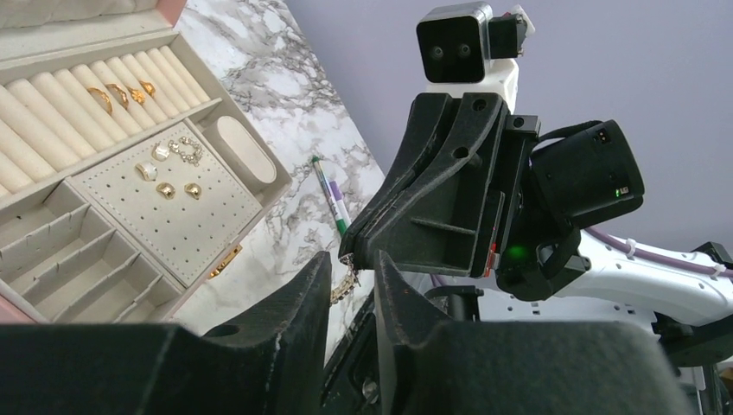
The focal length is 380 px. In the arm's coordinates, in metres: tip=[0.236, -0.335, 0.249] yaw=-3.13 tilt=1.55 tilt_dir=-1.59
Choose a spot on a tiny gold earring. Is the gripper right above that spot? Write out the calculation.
Tiny gold earring: at (192, 188)
Going straight down, the gripper lands at: (163, 341)
Gap right in the picture ≈ -0.015 m, after correcting for the viewing angle (in raw pixels, the point is right of the landing spot)
Gap up in the picture ≈ 0.114 m
Picture right, in the arm's axes = (cos(yaw), sin(yaw)) = (cos(-3.13), sin(-3.13)) = (-1.000, -0.012)
Picture up, in the arm's axes = (-sin(yaw), cos(yaw)) = (0.012, -1.000)
Move = gap right × picture right + gap up × picture up = -0.015 × (-1.000, -0.012) + 0.114 × (0.012, -1.000) = (0.016, -0.114) m
New position = tip + move = (0.236, -0.335) + (0.016, -0.114) = (0.252, -0.449) m
Length of the move = √(0.016² + (-0.114)²) = 0.115 m
Lined up (within 0.02 m)? 0.115 ≥ 0.02, so no
